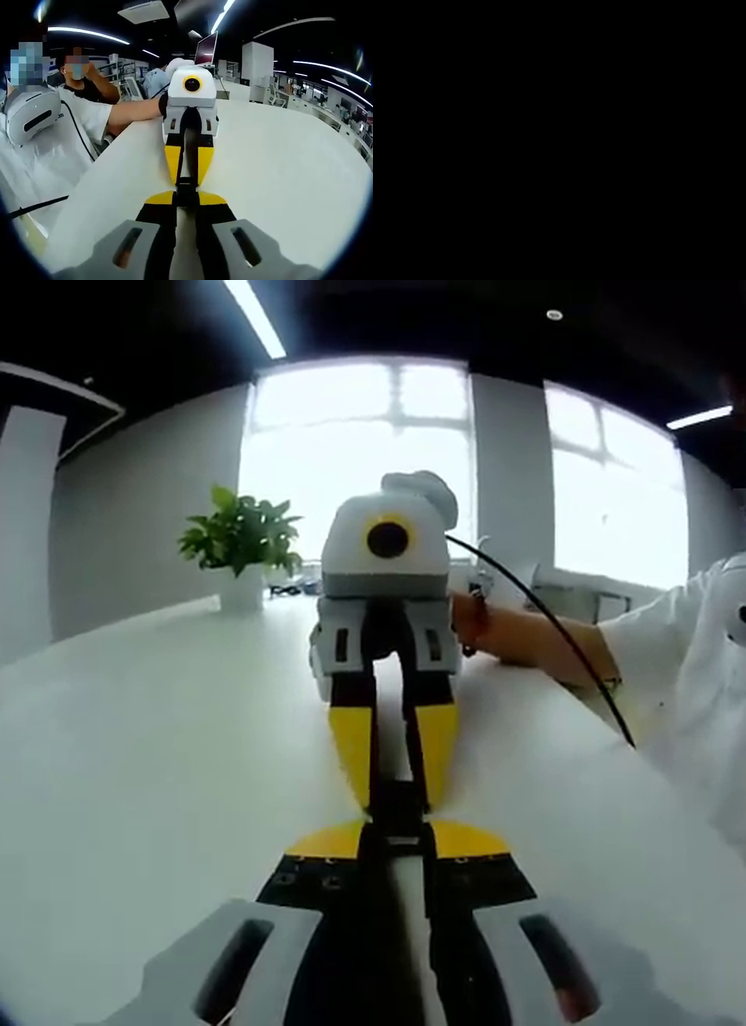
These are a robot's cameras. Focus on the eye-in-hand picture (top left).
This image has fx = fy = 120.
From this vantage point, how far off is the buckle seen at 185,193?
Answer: Approx. 13.3 centimetres
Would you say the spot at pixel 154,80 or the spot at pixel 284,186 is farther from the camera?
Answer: The spot at pixel 154,80
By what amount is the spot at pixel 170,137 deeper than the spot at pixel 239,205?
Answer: Approx. 5.6 centimetres
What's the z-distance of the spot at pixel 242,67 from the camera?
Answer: Approx. 388.2 centimetres
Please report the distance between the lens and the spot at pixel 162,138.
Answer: Approx. 25.1 centimetres
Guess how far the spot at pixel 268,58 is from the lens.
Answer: Approx. 285.4 centimetres
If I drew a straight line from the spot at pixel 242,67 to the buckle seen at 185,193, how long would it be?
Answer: Approx. 523.1 centimetres
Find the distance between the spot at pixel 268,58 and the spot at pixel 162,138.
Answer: Approx. 480.5 centimetres
